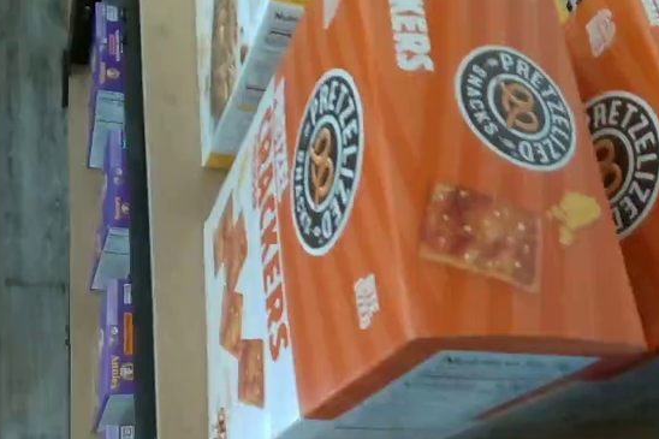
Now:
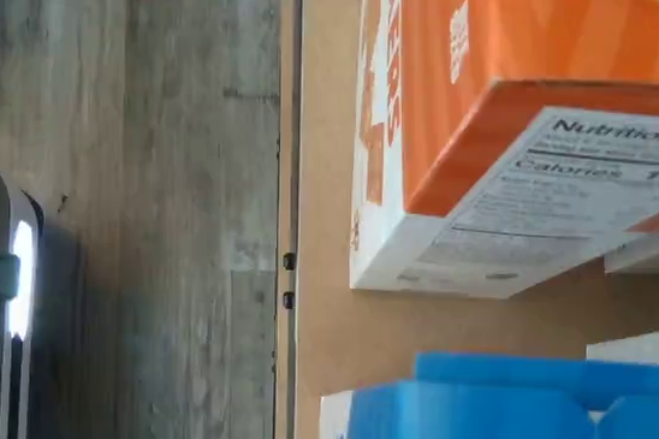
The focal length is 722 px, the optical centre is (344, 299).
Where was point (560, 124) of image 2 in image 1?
[447, 359]
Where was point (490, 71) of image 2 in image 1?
[407, 329]
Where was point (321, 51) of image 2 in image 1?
[171, 267]
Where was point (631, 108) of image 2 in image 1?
[494, 349]
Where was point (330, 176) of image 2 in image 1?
[186, 377]
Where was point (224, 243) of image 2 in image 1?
[6, 438]
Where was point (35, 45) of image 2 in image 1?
out of view
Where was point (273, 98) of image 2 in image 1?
[61, 285]
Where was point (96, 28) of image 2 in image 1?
out of view
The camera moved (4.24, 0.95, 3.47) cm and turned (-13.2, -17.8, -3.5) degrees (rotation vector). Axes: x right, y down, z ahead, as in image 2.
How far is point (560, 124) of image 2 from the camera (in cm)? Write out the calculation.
Same point in image 1: (447, 359)
Lens distortion: small
Corrected for the turn = (447, 359) rotated by (13.2, 17.8, 3.5) degrees = (698, 202)
Disparity in x = 698 - 560 = 138 px
Pixels from centre = 698 - 344 = 354 px
Depth = (focal length · move right - pixels from centre · move ahead) / disparity = (722 · 4.24 - 354 · 3.47) / 138 = (3061.28 - 1228.38) / 138 = 1832.9 / 138 = 13.3 cm
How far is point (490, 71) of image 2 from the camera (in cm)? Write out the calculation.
Same point in image 1: (407, 329)
Lens distortion: small
Corrected for the turn = (407, 329) rotated by (13.2, 17.8, 3.5) degrees = (655, 167)
Disparity in x = 655 - 490 = 165 px
Pixels from centre = 655 - 344 = 311 px
Depth = (focal length · move right - pixels from centre · move ahead) / disparity = (722 · 4.24 - 311 · 3.47) / 165 = (3061.28 - 1079.17) / 165 = 1982.11 / 165 = 12.0 cm
